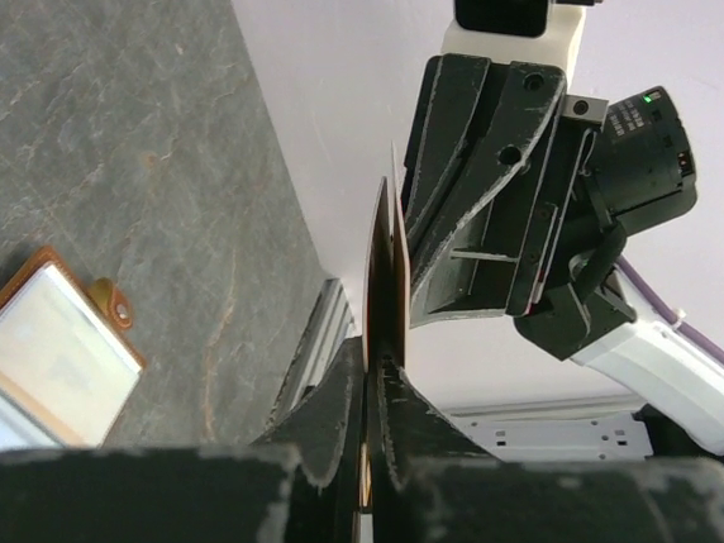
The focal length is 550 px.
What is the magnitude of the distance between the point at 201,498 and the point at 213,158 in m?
0.503

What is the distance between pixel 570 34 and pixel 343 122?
1.476ft

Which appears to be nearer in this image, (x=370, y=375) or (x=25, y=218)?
(x=370, y=375)

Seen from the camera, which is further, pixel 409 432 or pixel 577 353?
pixel 577 353

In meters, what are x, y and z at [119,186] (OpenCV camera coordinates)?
(-0.164, -0.057, 0.374)

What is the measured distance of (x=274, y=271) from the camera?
59.8cm

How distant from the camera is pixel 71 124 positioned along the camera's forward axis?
1.114ft

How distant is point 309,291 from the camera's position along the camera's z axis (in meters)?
0.693

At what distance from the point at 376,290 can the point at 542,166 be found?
4.60 inches

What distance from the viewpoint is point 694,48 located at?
0.558 metres

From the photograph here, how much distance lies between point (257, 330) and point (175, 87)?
231mm

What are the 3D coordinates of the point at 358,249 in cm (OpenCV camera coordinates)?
(-0.4, -2.9, 74.8)

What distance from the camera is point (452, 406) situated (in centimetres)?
88.7

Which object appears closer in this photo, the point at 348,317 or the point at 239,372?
the point at 239,372

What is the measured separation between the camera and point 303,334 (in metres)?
0.659

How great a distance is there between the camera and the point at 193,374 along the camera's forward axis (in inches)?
16.70

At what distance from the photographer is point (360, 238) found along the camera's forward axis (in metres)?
0.738
